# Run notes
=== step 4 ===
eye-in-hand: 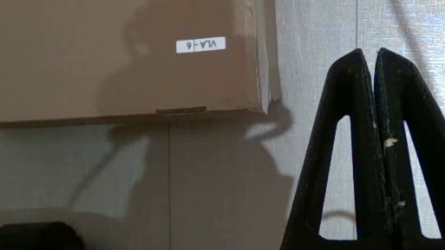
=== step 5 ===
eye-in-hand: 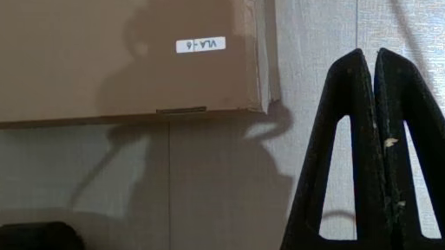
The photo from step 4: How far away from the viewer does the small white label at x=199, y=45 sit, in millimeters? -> 501 millimetres.
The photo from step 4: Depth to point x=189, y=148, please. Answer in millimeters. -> 669 millimetres.
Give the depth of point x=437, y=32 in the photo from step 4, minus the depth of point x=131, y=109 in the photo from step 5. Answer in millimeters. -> 113 millimetres.
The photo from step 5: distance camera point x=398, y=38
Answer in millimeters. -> 622 millimetres.
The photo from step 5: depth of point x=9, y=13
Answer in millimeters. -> 528 millimetres.
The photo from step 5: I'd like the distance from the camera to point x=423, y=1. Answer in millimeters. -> 623 millimetres.
